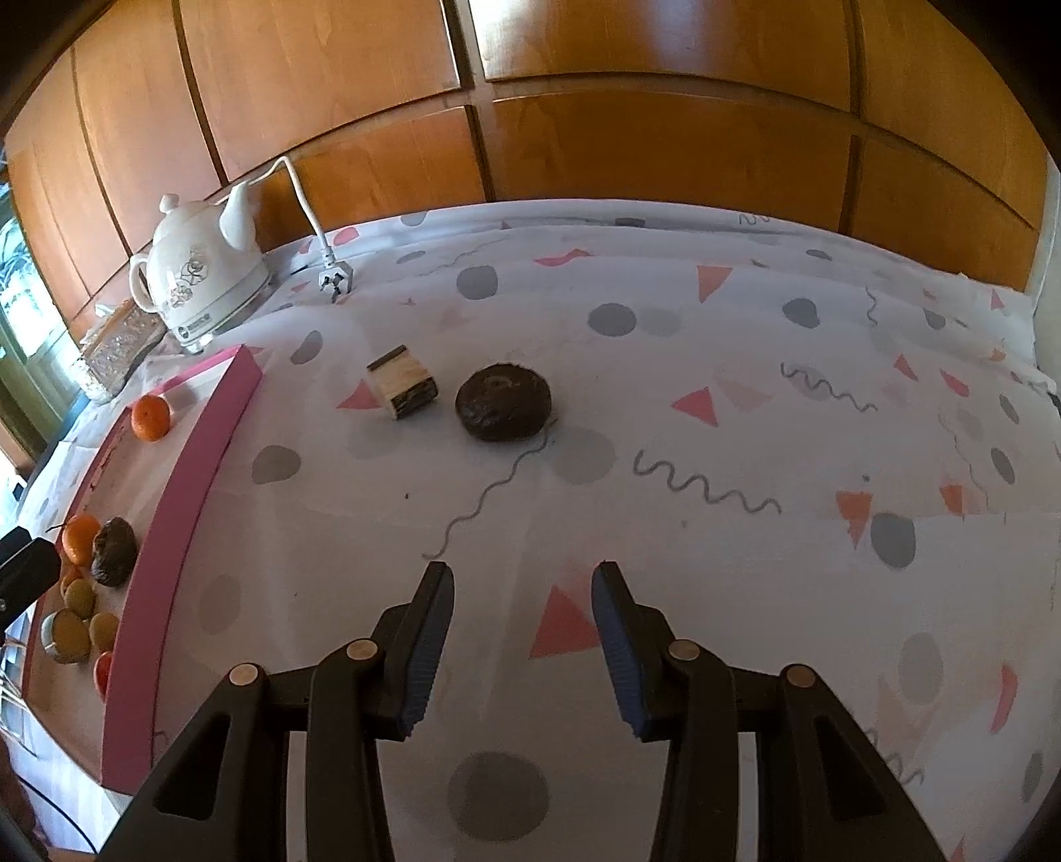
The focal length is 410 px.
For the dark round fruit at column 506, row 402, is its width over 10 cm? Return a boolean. false
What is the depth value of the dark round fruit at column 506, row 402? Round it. ~18 cm
